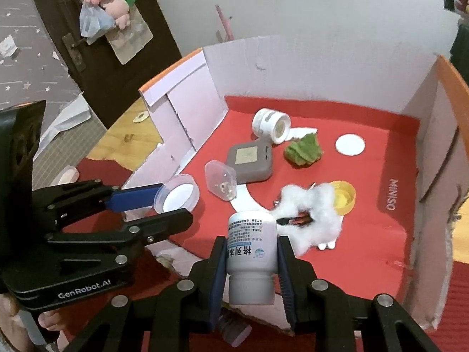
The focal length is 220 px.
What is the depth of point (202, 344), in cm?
13.9
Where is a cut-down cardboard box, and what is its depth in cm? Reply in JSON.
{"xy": [416, 116], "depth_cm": 17.4}
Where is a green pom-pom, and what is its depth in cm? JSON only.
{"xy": [304, 152], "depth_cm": 20.1}
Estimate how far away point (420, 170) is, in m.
0.169
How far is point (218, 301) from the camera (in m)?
0.080
